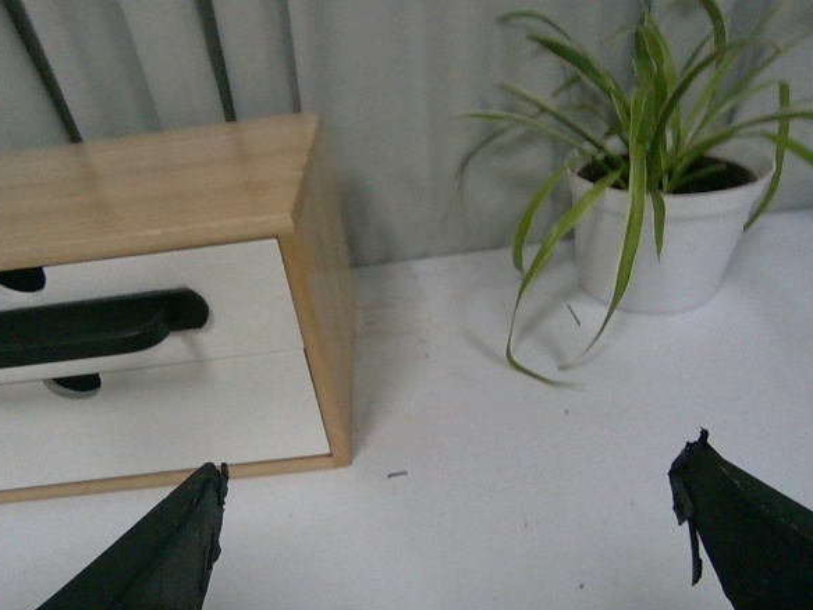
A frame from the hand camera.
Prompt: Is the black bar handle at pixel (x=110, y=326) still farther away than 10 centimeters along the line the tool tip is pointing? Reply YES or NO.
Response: YES

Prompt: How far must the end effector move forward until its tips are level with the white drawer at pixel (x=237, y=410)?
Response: around 24.0 centimeters

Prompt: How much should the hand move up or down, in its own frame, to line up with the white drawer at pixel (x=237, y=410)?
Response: down by 17.0 centimeters

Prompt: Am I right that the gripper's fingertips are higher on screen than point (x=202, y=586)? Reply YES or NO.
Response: YES

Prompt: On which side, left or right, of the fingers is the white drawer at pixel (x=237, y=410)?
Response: left

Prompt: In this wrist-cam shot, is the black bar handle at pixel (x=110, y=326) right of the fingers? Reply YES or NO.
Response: NO

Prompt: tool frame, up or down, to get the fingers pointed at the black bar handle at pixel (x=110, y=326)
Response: down

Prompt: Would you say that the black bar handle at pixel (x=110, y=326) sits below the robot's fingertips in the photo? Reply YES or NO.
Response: NO

